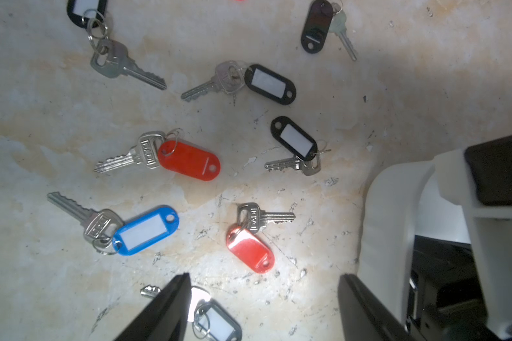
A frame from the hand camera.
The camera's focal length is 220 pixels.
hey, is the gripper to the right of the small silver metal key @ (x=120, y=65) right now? Yep
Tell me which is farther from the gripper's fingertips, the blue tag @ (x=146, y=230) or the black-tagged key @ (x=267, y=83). black-tagged key
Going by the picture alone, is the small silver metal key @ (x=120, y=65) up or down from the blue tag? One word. up
